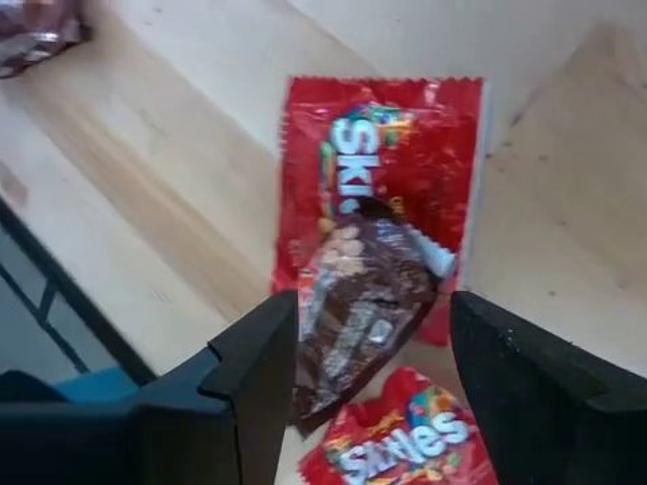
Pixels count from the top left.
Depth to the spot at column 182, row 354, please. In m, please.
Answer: Maybe 0.217 meters.
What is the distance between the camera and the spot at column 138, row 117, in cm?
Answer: 19.2 centimeters, roughly.
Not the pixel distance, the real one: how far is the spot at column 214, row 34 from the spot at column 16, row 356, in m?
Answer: Looks like 2.717 meters.
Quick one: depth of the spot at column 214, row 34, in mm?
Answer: The depth is 161 millimeters.
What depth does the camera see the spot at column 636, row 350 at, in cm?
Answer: Roughly 11.6 centimeters.
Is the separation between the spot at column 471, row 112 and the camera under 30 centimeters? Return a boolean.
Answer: true
